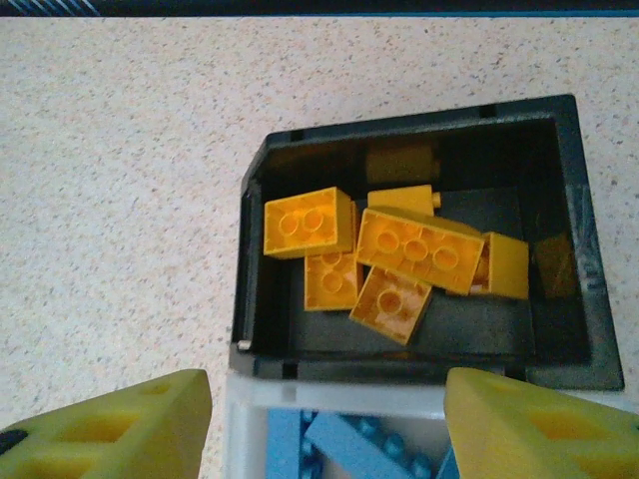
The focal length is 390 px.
- I need to point straight at the blue legos at (344, 444). How much left/right, how much up/down (metres)?
- Right 0.010 m, then down 0.105 m
- What's the lateral misalignment of the black bin at (584, 249) relative to the jaws (metres)?
- Right 0.099 m
- how much to nudge the hand left or right for the yellow-orange legos at (417, 249)
Use metres.
- Right 0.050 m
